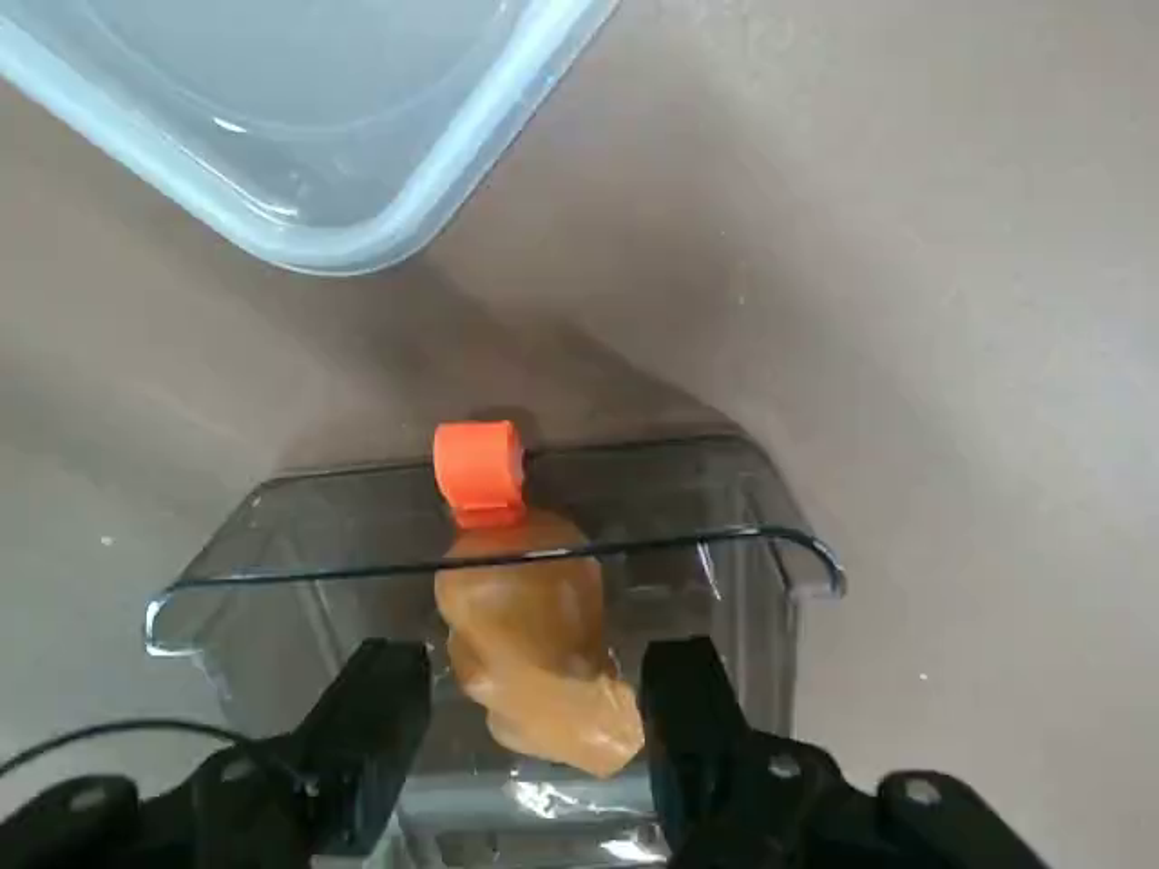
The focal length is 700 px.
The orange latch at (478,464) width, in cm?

1.7

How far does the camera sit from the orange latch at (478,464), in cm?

13.5

